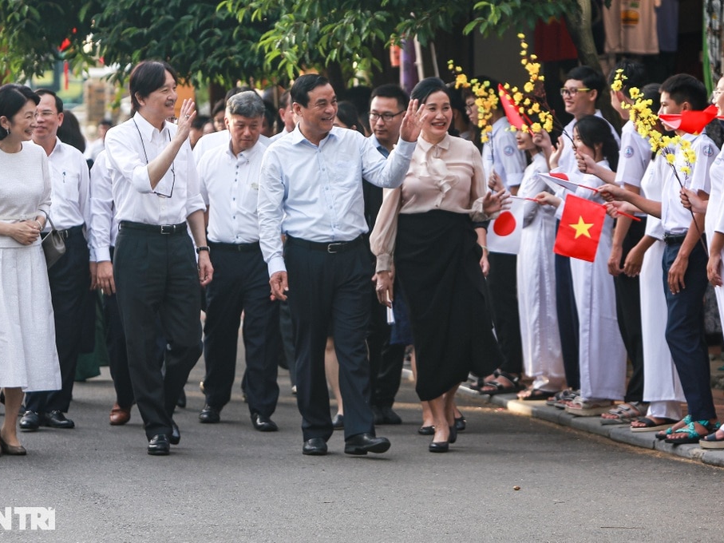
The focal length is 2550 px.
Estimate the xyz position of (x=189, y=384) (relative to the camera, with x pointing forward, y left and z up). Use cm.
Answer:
(2202, 149, -97)

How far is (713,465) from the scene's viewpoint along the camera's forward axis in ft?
46.2

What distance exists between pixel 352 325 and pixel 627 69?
3.73m

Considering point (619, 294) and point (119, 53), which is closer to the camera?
point (619, 294)

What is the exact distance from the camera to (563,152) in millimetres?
18195

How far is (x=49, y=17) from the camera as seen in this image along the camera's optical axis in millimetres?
26425

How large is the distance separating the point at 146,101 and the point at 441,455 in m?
2.72

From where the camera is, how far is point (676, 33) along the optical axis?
992 inches

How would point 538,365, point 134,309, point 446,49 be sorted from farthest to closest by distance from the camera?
point 446,49 > point 538,365 > point 134,309

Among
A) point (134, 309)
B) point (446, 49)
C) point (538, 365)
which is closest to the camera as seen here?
point (134, 309)

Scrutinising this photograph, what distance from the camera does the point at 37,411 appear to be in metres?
17.0

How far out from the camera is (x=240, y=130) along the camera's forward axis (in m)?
17.7

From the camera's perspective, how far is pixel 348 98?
2133 cm

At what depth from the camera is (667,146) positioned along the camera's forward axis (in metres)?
14.7

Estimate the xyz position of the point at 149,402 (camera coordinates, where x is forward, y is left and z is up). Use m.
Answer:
(14.98, 1.25, -0.77)

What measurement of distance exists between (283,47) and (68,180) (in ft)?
12.8

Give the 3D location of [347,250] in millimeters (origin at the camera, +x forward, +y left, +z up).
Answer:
(14800, 83, 123)

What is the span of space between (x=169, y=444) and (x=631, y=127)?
3584 millimetres

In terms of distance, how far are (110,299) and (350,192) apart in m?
3.30

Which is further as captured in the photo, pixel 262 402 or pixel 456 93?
pixel 456 93

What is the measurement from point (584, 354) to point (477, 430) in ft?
3.18

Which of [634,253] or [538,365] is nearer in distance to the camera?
[634,253]

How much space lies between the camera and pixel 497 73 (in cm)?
2827
